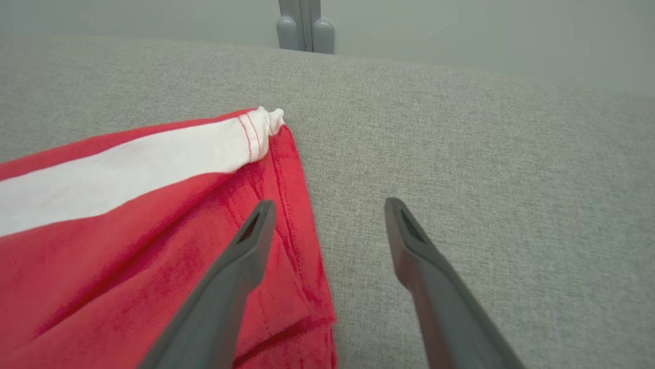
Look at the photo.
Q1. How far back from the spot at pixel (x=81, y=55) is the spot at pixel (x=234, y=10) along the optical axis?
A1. about 25.6 centimetres

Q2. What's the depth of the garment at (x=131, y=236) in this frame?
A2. about 12.7 centimetres

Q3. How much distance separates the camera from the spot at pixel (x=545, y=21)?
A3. about 40.9 centimetres

